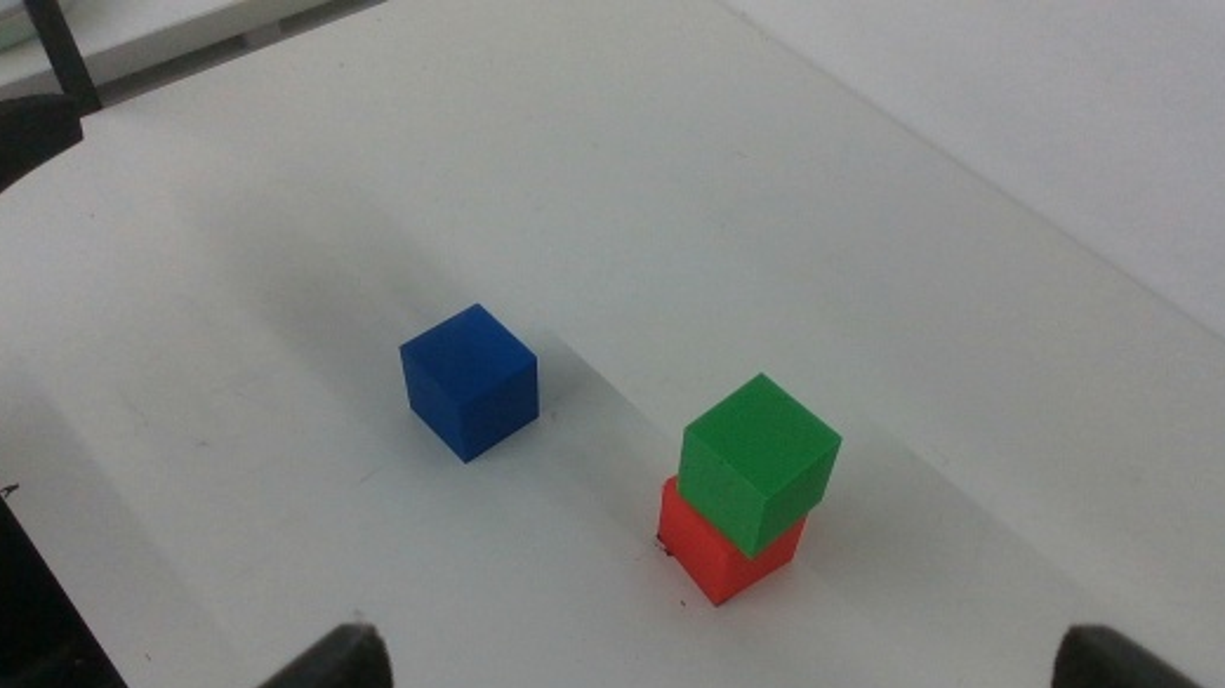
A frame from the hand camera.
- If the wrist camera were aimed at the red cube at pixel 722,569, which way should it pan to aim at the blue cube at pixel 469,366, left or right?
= left
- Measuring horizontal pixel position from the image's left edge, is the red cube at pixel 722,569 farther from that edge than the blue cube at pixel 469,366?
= yes
